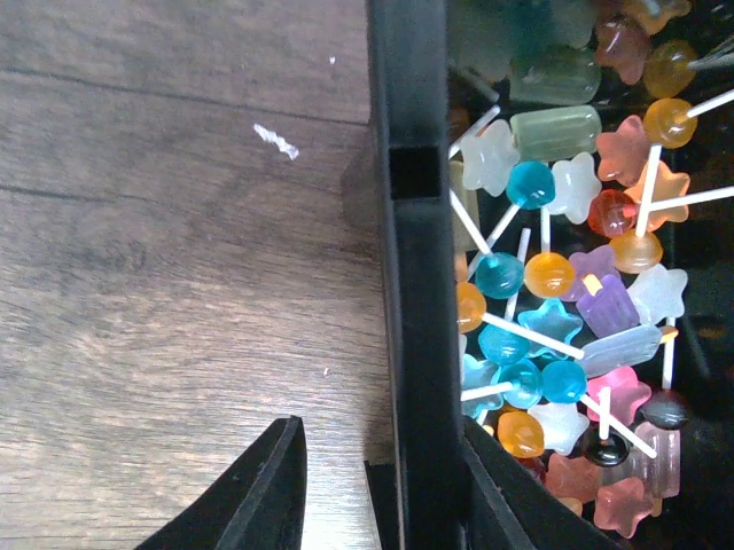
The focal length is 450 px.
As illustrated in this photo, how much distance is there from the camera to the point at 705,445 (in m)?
0.140

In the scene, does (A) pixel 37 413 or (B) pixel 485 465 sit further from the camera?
(A) pixel 37 413

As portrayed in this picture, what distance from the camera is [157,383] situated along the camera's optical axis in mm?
138

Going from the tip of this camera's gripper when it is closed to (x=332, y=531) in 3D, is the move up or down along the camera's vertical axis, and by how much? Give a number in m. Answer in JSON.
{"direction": "down", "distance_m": 0.051}

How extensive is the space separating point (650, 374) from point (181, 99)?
6.78 inches

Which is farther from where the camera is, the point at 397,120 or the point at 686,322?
the point at 686,322

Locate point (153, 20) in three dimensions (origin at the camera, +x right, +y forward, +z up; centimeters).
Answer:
(-6.2, 12.5, 7.3)

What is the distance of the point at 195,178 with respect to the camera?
13.2cm

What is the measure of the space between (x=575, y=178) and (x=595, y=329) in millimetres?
47

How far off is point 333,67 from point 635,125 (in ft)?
0.308

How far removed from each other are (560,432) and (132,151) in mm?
159

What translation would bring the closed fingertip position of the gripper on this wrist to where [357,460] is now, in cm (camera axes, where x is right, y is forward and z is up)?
(-0.5, 5.4, -2.6)

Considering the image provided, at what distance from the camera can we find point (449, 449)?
0.065 m

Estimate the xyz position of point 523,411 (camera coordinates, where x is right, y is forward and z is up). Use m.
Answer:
(0.049, 0.144, -0.043)

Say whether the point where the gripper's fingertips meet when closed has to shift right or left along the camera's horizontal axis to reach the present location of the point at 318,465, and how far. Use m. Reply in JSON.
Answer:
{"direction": "left", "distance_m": 0.018}

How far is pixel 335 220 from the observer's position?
0.455 ft

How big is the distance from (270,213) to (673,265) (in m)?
0.130

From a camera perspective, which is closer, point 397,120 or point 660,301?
point 397,120

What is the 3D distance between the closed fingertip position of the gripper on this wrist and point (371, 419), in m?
0.054

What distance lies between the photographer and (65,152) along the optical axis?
4.97 inches

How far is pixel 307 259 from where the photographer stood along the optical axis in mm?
139

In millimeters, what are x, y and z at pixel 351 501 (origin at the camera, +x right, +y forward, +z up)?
(-7, 151, -75)

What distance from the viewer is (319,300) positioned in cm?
14.1

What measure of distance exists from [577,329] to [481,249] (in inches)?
1.57

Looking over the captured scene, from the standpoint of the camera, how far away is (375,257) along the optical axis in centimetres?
14.2
